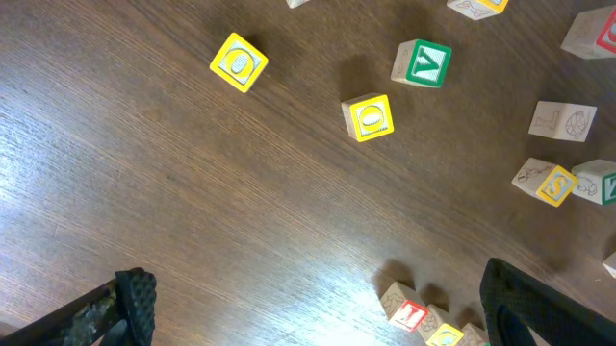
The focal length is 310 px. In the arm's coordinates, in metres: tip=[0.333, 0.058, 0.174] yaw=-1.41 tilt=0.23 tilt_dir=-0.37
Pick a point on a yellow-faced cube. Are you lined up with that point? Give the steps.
Yellow-faced cube: pixel (238, 63)
Spot straight below the gripper: (283, 157)
Error right in the picture ≈ -0.033 m
Error up in the picture ≈ 0.074 m
Picture right, in the arm's axes = (cos(yaw), sin(yaw)) = (cos(-1.41), sin(-1.41)) = (0.160, -0.987)
Picture up, in the arm's axes = (-sin(yaw), cos(yaw)) = (0.987, 0.160)
Move = error right * picture right + error up * picture up = -0.033 * (0.160, -0.987) + 0.074 * (0.987, 0.160) = (0.068, 0.044) m
Target = tip + move = (0.333, 0.058) + (0.068, 0.044) = (0.401, 0.102) m
Length of the move = sqrt(0.068^2 + 0.044^2) = 0.081 m
Lined up (within 0.02 m)? 0.081 >= 0.02, so no
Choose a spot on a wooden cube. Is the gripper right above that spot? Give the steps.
Wooden cube: pixel (544, 179)
Spot straight below the gripper: (283, 157)
Error right in the picture ≈ 0.230 m
Error up in the picture ≈ -0.016 m
Picture right, in the arm's axes = (cos(yaw), sin(yaw)) = (cos(-1.41), sin(-1.41)) = (0.160, -0.987)
Picture up, in the arm's axes = (-sin(yaw), cos(yaw)) = (0.987, 0.160)
Move = error right * picture right + error up * picture up = 0.230 * (0.160, -0.987) + (-0.016) * (0.987, 0.160) = (0.021, -0.230) m
Target = tip + move = (0.333, 0.058) + (0.021, -0.230) = (0.354, -0.172) m
Length of the move = sqrt(0.021^2 + (-0.230)^2) = 0.231 m
Lined up (within 0.02 m)? 0.231 >= 0.02, so no
